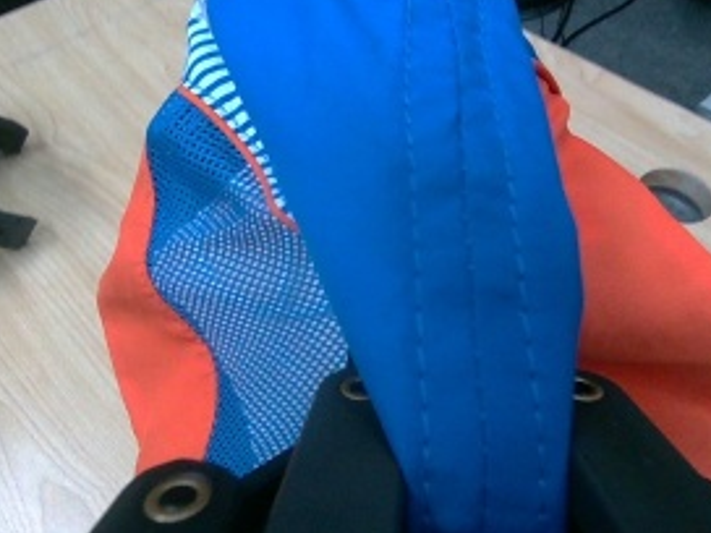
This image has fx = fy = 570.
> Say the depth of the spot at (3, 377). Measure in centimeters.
31.9 cm.
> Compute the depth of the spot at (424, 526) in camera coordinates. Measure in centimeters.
6.5 cm.
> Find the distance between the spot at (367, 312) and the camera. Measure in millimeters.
72 mm.
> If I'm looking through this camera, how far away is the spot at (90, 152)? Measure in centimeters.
42.2 cm.
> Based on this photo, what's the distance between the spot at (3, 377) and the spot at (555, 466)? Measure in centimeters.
33.6 cm.
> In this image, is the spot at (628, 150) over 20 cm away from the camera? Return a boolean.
True
